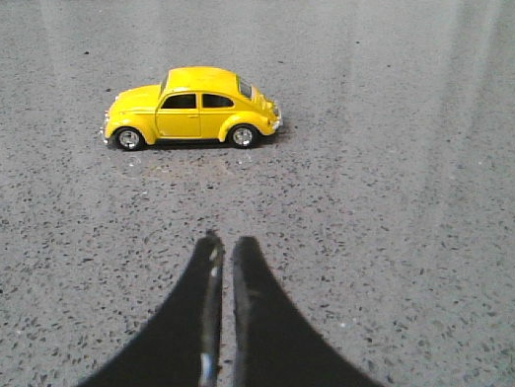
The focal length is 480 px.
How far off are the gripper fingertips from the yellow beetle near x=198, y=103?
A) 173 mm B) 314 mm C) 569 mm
A
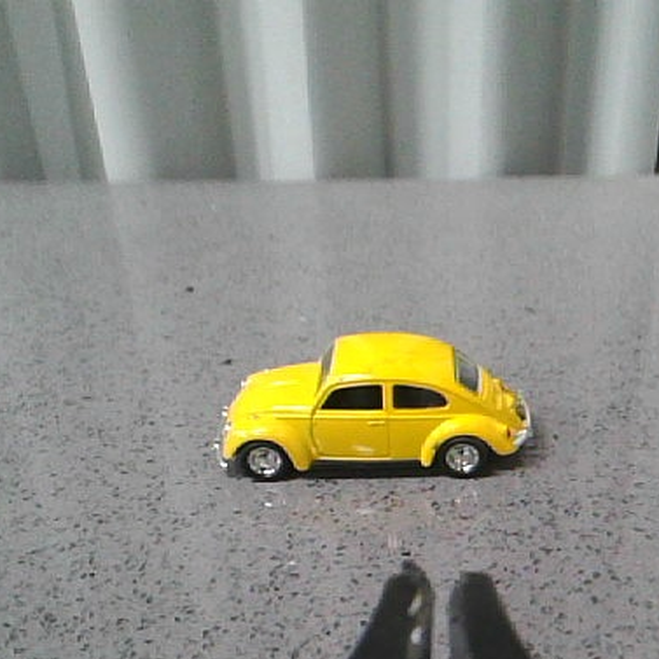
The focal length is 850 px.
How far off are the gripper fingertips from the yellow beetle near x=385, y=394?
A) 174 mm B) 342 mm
A
